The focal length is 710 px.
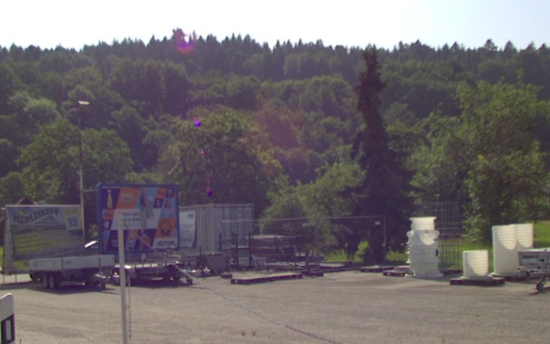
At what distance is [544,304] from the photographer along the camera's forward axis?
14653 mm

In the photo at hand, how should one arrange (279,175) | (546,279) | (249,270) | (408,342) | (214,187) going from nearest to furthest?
(408,342) → (546,279) → (249,270) → (214,187) → (279,175)

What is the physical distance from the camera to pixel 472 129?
137 feet

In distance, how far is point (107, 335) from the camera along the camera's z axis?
12184mm

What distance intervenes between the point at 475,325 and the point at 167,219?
1991cm

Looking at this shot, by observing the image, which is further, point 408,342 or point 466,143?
point 466,143

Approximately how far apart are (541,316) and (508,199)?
25.1 metres

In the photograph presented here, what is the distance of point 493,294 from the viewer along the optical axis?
55.5ft

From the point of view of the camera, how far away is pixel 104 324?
13842 millimetres

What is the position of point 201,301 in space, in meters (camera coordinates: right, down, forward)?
(-1.89, 3.22, 17.78)

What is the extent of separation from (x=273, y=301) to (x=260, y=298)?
1024mm

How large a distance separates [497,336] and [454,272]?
13.3 m

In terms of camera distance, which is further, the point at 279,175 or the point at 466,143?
the point at 279,175

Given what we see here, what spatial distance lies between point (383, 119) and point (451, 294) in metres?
12.6

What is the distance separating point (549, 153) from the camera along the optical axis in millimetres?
35510

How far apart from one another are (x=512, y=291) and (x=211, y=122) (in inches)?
2129

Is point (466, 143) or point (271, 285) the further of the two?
point (466, 143)

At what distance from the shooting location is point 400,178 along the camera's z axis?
2796cm

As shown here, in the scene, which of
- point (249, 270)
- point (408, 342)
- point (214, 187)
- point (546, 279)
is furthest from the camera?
point (214, 187)

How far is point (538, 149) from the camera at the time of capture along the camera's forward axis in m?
35.5

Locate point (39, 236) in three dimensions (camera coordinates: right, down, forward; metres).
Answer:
(-9.03, 2.35, 26.41)

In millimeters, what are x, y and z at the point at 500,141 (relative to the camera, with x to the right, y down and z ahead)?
(13217, -1642, 43597)

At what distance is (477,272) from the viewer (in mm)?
19435
